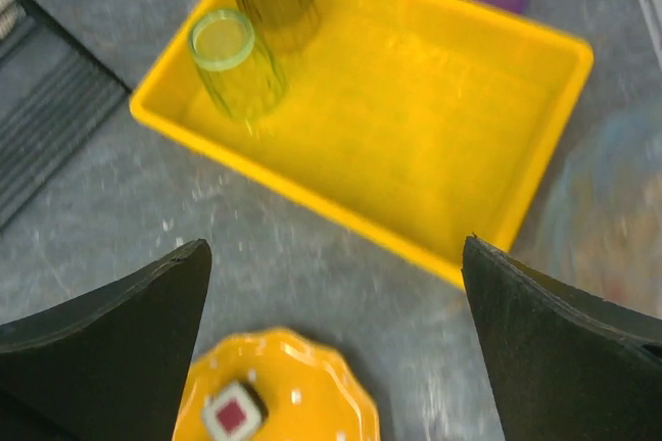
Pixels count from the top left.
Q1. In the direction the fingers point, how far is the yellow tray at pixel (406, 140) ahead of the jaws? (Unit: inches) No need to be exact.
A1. Along the tool axis, the yellow tray at pixel (406, 140) sits beyond the tool tip by 10 in.

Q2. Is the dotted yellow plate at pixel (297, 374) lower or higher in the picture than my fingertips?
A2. In the picture, the dotted yellow plate at pixel (297, 374) appears lower than the fingertips.

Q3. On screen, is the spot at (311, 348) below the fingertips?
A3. Yes.

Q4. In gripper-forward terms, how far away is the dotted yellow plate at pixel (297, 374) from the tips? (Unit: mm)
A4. For the fingertips to be even with the dotted yellow plate at pixel (297, 374), the arm must advance 43 mm.

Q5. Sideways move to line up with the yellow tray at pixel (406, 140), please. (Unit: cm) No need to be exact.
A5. The sideways correction needed to align the end effector with the yellow tray at pixel (406, 140) is 7 cm to the right.

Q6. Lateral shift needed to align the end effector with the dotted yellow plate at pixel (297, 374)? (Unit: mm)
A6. With respect to the gripper tips, the lateral displacement of the dotted yellow plate at pixel (297, 374) is 35 mm to the left.

